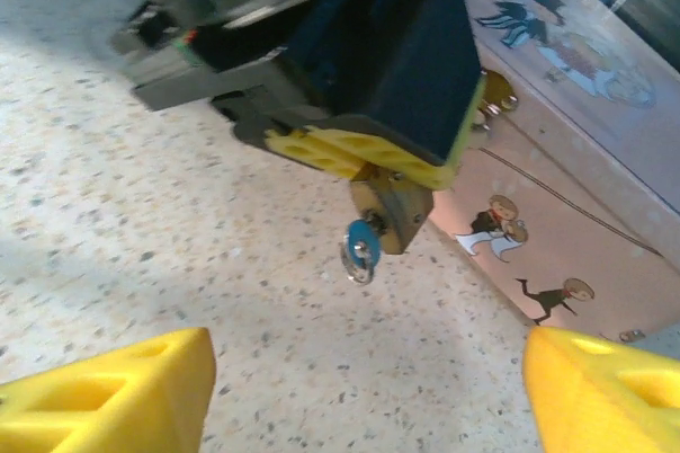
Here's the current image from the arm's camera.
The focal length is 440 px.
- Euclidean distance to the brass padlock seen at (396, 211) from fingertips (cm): 5.4
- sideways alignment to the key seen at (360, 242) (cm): 0.2 to the left
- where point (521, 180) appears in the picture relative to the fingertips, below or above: above
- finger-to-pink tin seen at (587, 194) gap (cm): 12.6
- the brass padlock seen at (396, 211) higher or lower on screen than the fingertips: higher
